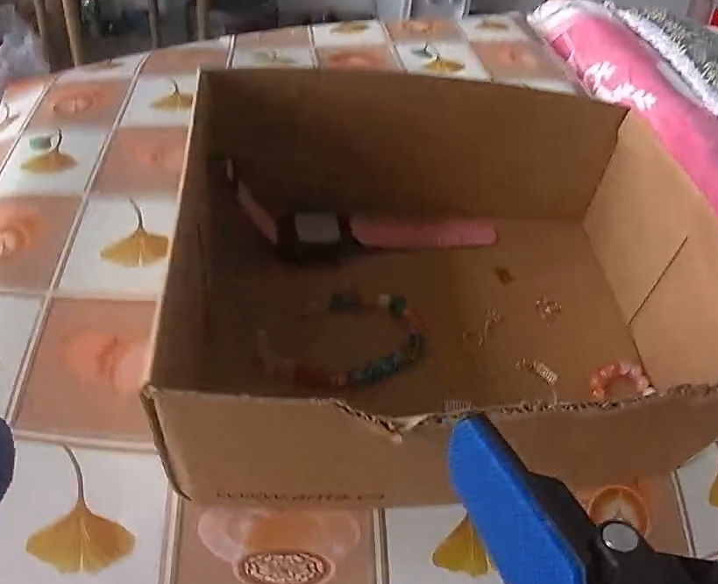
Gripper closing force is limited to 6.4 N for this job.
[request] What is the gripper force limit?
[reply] 6.4 N.
[request] More than 100 mm between the camera and the spot at [552, 499]?
[reply] no
[request] What's the distance to the pink-strapped watch seen at [418, 234] from the camera position? Tell me briefly.
[reply] Somewhere near 379 mm.
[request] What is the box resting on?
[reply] The box is on a table covered with a patterned tablecloth.
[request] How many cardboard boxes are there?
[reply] There is one cardboard box.
[request] What is the range offset of the spot at [329, 207] behind the open cardboard box seen at [295, 456]? Tell me briefly.
[reply] About 186 mm.
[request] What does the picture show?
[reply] An open cardboard box holding a pink-strapped watch and some small jewellery sits on a table with a leaf-patterned cloth, with a blue-tipped gripper in front of it.
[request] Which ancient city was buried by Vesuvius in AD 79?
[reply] Pompeii was buried by the eruption of Vesuvius in AD 79.
